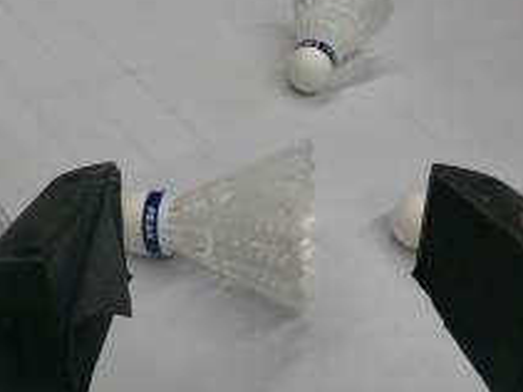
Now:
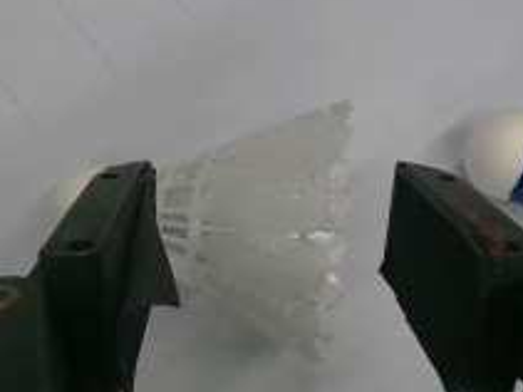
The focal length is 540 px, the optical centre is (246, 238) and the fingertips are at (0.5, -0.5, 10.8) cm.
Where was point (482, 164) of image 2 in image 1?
[402, 228]
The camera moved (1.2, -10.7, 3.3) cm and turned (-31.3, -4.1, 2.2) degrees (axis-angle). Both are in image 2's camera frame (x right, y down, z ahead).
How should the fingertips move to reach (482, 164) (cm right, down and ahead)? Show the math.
In image 1: (402, 228)
Lens distortion: small
With the camera's turn undone = (402, 228) rotated by (31.3, 4.1, -2.2) degrees = (473, -118)
Parallax in y = -118 − 164 = -282 px
Pixels from centre = -118 − 238 = -356 px
Depth = (focal length × move down − pixels from centre × move ahead) / parallax = (540 × (-10.7) − (-356) × 3.3) / (-282) = (-5778 − (-1174.8)) / (-282) = -4603.2 / (-282) = 16.3 cm
Right of the camera = (x − centre x) × depth / focal length = (482 − 246) × 16.3 / 540 = 7.1 cm
Down from the camera = (y − centre y) × depth / focal length = (164 − 238) × 16.3 / 540 = -2.2 cm
Offset = (right, down, depth) − fingertips = (7.1, -2.2, 16.3) − (0.5, -0.5, 10.8) = (6.6, -1.7, 5.5) cm
Between the fingers? no
